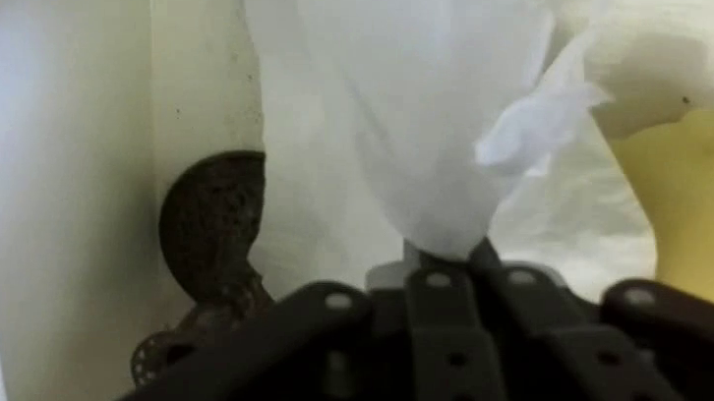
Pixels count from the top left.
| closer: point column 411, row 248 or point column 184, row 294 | point column 411, row 248 |
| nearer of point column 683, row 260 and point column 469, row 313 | point column 469, row 313 |
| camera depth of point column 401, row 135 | 14.6 cm |
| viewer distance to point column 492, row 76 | 14.5 cm |
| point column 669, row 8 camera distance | 25.4 cm |
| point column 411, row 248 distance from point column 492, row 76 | 3.9 cm |
